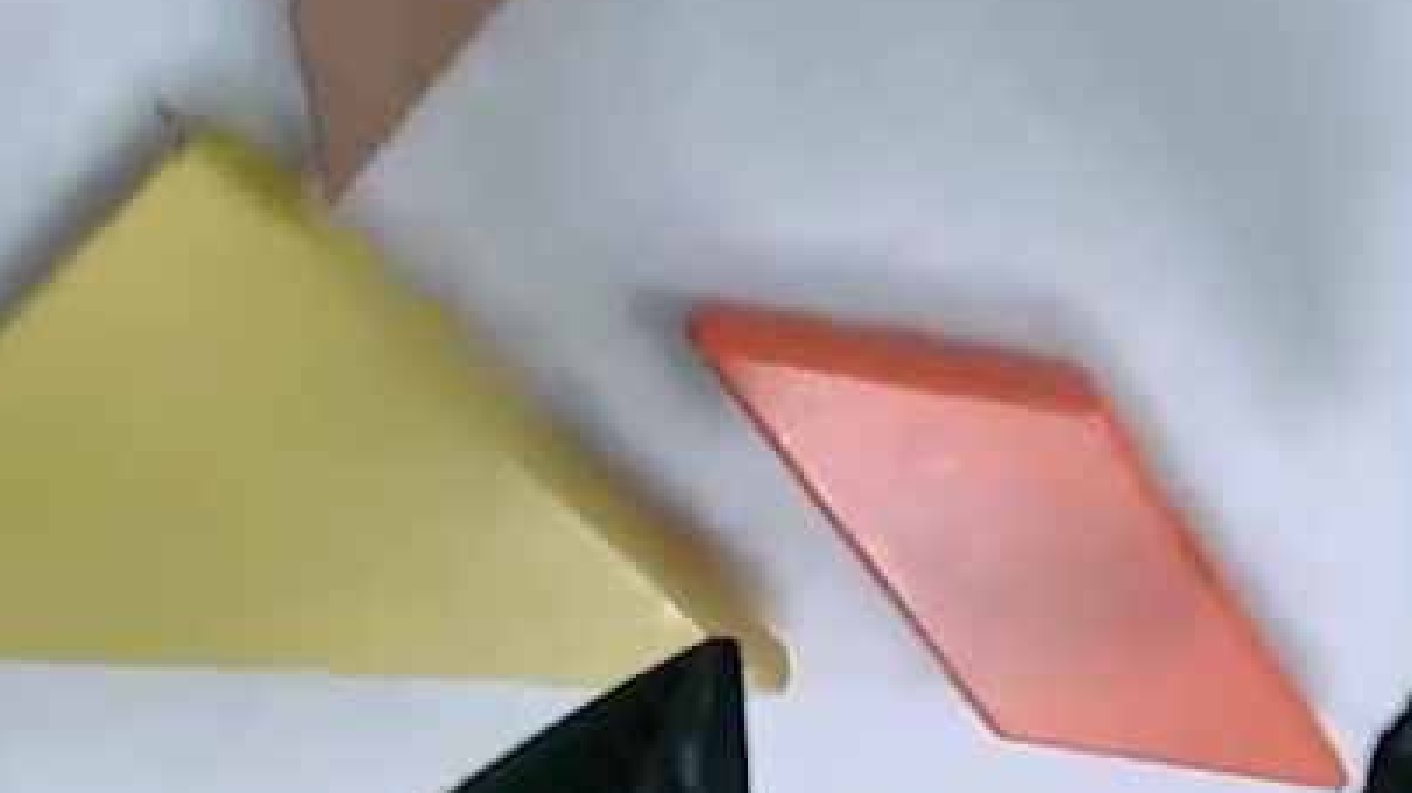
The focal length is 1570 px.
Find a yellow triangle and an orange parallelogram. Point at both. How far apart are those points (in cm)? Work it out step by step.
Yellow triangle: pixel (235, 487), depth ≈ 14.4 cm
Orange parallelogram: pixel (1018, 539), depth ≈ 15.6 cm
Gap across the image ≈ 7.3 cm
Depth gap = 15.6 - 14.4 = 1.2 cm
Straight-line distance = √(gap across the image² + depth gap²) = √(7.3² + 1.2²) = 7.4 cm
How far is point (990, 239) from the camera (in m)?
0.15
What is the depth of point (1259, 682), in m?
0.17
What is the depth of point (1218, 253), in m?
0.15
